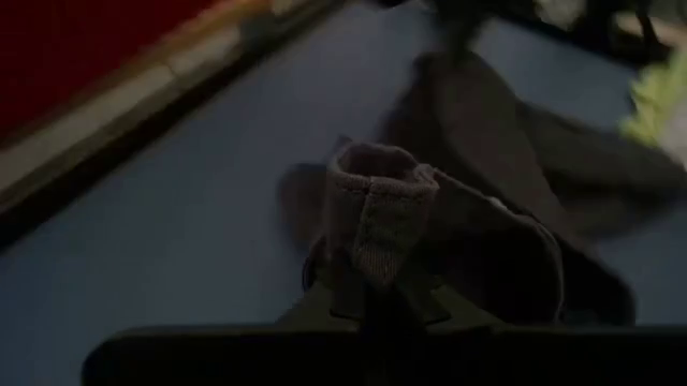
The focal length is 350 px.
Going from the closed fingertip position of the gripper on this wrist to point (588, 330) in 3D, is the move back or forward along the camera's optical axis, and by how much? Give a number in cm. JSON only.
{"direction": "back", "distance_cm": 7.4}

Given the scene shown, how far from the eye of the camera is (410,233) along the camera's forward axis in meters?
0.087

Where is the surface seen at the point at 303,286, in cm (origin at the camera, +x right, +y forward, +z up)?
(-3.7, 29.8, -7.7)

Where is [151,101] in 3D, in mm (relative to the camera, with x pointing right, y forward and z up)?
(-227, 403, 111)

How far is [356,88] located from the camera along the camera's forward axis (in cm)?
45.5

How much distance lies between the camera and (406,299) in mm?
70

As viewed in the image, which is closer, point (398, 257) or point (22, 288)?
point (398, 257)

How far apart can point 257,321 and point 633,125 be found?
52.0cm

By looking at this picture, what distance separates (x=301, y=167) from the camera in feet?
1.223

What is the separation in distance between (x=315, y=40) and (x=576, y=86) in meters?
0.387

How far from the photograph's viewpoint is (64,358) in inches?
9.96

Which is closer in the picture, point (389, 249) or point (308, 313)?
point (308, 313)

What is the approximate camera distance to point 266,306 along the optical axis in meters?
0.286

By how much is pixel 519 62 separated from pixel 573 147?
19.4 centimetres

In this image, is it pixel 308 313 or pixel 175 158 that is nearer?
pixel 308 313

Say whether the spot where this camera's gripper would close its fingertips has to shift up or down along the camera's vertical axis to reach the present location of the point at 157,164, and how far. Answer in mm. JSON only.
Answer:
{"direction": "up", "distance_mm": 53}

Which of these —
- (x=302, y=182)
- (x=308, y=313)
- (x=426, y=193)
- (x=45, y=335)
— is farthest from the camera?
(x=302, y=182)

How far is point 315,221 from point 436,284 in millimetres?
266

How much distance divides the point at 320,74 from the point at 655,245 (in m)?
0.424

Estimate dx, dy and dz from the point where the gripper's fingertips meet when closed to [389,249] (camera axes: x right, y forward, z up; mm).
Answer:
(1, -22, 6)

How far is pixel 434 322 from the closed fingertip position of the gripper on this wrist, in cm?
5.0

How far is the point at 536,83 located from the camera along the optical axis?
49.2 centimetres

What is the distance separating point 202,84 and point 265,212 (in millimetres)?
205

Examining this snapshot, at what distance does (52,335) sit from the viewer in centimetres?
26.1

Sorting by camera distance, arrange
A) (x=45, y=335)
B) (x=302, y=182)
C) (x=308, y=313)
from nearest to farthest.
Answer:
(x=308, y=313), (x=45, y=335), (x=302, y=182)

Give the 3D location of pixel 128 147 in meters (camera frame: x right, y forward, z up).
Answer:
(-0.233, 0.368, 0.053)

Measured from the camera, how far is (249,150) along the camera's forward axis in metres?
0.381
